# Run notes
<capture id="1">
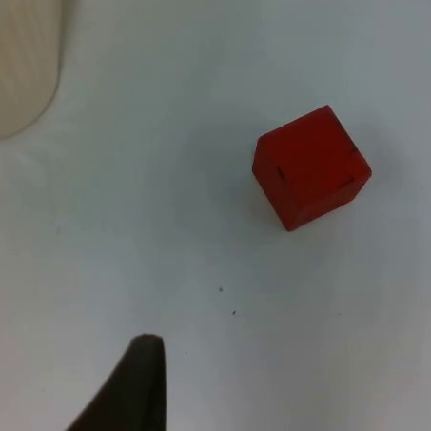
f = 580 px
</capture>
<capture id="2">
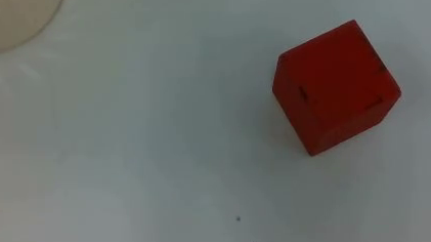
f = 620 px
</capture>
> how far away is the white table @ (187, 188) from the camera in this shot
~14.7in
